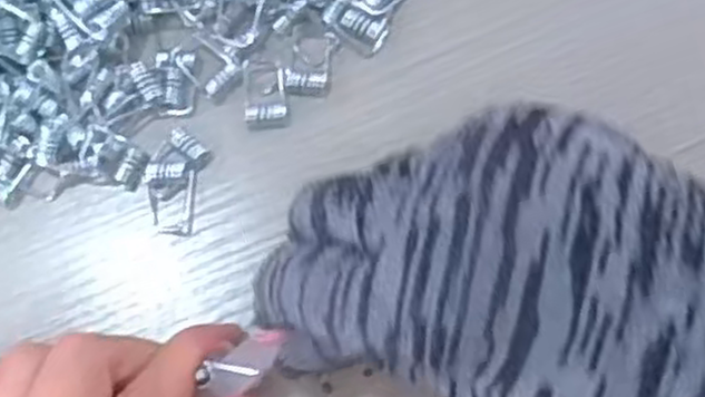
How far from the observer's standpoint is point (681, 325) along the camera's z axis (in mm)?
209

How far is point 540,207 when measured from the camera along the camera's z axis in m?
0.208

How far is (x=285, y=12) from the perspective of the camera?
303mm

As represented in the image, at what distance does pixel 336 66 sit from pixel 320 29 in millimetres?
14

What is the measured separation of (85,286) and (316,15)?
120mm

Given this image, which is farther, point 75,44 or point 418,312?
point 75,44

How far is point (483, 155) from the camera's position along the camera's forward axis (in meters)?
0.216

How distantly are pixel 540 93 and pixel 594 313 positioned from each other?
4.72 inches

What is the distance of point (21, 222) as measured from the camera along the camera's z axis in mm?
287

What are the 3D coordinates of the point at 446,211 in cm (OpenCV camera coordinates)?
(2.1, 0.3, 20.6)

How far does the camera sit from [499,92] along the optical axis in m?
0.309

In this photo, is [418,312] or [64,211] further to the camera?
[64,211]

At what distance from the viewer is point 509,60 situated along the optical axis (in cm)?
31.0

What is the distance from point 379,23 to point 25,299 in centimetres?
14.9

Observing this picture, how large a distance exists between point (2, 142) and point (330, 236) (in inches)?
5.03

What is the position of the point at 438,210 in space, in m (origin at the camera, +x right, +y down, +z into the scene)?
(0.019, 0.002, 0.207)

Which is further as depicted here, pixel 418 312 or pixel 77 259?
pixel 77 259

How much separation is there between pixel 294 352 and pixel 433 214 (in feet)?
0.212

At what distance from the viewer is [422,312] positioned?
0.204 metres

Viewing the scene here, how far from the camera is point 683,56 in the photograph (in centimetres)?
31.4

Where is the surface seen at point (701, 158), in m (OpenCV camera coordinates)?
(0.114, -0.013, 0.306)
